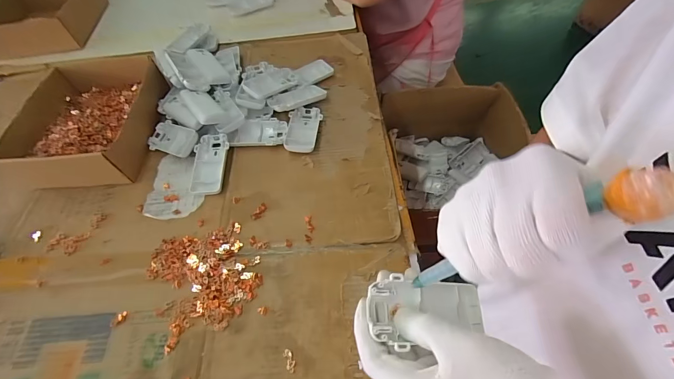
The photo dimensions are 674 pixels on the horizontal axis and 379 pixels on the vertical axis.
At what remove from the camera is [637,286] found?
219 millimetres

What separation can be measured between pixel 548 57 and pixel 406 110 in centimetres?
112.0

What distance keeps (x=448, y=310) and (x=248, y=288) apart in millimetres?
232

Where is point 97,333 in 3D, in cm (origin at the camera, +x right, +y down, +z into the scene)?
(-26.9, 16.2, 37.9)

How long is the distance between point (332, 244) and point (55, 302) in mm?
337

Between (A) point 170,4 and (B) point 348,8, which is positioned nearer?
(B) point 348,8

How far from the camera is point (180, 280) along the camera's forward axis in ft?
1.327

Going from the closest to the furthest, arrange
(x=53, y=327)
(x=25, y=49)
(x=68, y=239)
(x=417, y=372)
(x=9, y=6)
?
1. (x=417, y=372)
2. (x=53, y=327)
3. (x=68, y=239)
4. (x=25, y=49)
5. (x=9, y=6)

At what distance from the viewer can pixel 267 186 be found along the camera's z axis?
473 millimetres

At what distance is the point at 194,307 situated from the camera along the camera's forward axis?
1.266 feet

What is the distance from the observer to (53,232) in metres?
0.460

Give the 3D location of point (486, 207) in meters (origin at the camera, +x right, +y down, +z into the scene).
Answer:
(0.085, 0.010, 0.191)

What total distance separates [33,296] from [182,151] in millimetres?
248

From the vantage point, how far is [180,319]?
38.0 cm

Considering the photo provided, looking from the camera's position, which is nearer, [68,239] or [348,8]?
[68,239]

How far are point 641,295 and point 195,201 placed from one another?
1.540ft

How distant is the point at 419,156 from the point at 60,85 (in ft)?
2.416

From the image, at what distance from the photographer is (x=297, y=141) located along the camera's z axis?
1.640 ft

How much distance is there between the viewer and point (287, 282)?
15.66 inches

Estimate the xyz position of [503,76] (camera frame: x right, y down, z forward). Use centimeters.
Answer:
(75.3, -51.1, 152.8)

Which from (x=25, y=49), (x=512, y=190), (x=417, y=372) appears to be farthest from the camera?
(x=25, y=49)

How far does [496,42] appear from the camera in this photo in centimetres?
154.0
